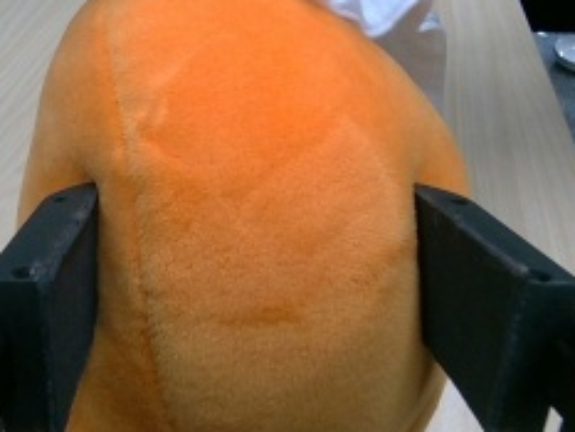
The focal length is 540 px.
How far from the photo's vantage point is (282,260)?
0.08 metres

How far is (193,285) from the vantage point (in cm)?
7.5

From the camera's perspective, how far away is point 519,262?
0.07m

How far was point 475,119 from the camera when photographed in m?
0.28

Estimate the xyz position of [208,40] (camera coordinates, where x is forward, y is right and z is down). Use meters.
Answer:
(0.086, -0.013, -0.029)

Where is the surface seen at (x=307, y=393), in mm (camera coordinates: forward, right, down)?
(78, 2, 25)

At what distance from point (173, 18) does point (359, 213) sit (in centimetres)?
4.4

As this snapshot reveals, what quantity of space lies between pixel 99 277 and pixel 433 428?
0.12m

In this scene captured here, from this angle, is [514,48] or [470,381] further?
[514,48]

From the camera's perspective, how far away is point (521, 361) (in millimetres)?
72

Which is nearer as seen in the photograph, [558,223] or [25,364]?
[25,364]

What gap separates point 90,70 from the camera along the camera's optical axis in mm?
84

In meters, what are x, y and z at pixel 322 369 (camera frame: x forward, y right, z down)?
(0.079, 0.005, 0.022)

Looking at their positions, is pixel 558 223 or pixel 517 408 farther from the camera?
pixel 558 223

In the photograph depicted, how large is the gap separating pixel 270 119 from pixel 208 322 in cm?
3.2

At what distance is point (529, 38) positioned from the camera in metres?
0.34

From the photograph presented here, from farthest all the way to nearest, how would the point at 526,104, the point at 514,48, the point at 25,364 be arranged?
the point at 514,48
the point at 526,104
the point at 25,364

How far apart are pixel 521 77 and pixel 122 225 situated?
28.6 cm

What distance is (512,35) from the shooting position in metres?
0.34

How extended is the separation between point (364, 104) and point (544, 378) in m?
0.05

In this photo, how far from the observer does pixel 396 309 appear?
0.09 m

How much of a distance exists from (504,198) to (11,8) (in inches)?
14.33

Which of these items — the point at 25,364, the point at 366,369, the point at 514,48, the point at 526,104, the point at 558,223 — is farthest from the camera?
the point at 514,48
